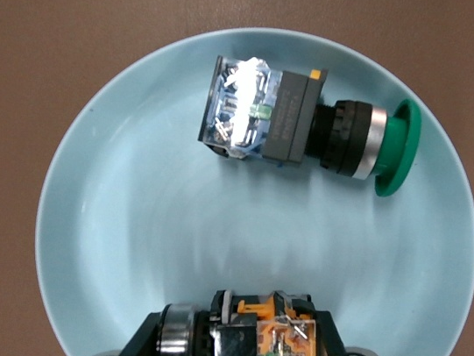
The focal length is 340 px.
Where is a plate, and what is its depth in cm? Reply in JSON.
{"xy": [152, 222], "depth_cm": 15.8}
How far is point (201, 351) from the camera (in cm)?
13.0
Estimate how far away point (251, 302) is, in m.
0.14
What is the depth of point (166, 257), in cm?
16.0
